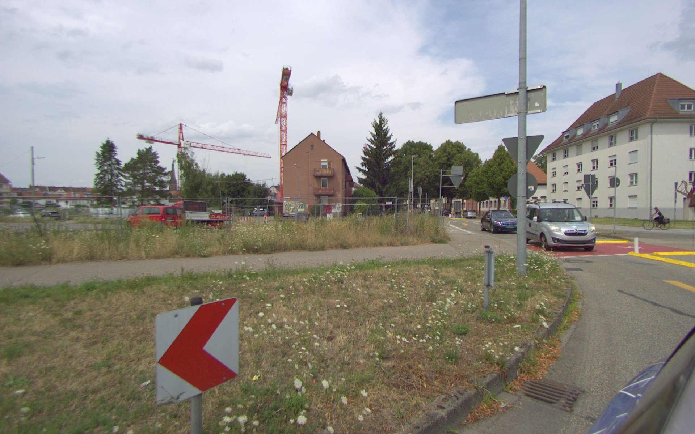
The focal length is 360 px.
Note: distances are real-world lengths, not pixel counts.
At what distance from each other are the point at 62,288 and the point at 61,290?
29cm

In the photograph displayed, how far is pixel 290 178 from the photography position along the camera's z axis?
56.5 metres

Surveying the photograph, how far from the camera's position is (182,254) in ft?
38.5

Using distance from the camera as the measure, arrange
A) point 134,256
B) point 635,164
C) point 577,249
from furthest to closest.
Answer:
1. point 635,164
2. point 577,249
3. point 134,256

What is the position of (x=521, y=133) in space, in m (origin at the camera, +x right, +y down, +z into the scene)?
(3.87, -1.65, 7.79)

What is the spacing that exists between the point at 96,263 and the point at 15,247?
7.92ft

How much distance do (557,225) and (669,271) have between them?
4.95m

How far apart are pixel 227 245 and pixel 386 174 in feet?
179

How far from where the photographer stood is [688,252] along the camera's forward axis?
11976 mm

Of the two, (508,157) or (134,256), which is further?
(508,157)

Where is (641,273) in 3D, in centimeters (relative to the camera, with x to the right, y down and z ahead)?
(718, 141, 863)

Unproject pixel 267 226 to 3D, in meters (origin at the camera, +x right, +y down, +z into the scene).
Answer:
(-3.16, 0.57, 15.07)

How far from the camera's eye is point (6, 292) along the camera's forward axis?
6.19 m

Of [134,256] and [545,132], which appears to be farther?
[134,256]

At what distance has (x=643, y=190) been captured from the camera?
4362cm

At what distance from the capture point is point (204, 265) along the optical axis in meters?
10.0

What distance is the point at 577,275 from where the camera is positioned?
843cm

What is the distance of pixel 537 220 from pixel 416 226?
16.5 ft

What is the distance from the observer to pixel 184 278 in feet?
25.3

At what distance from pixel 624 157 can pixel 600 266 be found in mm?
47811

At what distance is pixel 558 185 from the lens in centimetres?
6242

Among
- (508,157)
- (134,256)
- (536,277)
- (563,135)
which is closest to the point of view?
(536,277)
